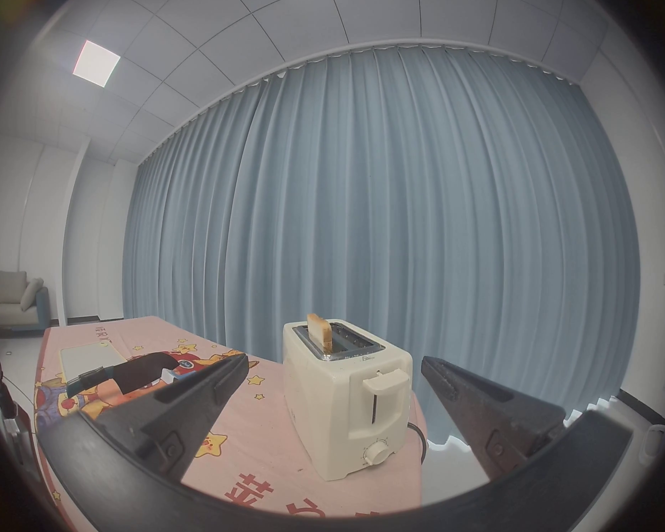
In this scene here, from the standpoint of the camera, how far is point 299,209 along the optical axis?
1.013m

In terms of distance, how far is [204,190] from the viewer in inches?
51.21

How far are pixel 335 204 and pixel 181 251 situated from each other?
1.425m

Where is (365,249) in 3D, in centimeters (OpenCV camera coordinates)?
(16.3, -7.9, 90.0)

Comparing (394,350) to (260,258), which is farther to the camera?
(260,258)

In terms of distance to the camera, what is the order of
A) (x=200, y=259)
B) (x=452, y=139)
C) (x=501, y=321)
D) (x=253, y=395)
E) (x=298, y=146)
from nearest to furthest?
(x=253, y=395) < (x=501, y=321) < (x=452, y=139) < (x=298, y=146) < (x=200, y=259)

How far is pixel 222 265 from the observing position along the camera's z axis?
115.2 cm

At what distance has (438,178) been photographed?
0.791m

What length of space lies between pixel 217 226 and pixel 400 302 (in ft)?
4.274

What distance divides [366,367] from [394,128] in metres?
1.150

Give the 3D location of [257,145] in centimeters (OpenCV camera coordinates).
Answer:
(-55.4, -88.5, 116.4)

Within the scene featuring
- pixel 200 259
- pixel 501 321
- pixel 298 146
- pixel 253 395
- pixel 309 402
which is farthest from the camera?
pixel 200 259

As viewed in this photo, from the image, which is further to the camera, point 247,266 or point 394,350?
point 247,266

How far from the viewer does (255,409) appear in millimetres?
272

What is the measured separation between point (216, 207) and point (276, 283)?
80.5 cm

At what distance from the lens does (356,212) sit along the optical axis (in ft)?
2.977

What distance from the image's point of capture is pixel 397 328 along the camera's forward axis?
2.698ft

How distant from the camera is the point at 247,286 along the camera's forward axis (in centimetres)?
110.0

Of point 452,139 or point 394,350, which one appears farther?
point 452,139

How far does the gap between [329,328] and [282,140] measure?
1.320 meters

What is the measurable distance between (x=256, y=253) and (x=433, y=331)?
1.055m

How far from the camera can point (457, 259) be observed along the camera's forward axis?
0.754m

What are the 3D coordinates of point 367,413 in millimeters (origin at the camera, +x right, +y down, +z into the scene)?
(37, 160, 165)
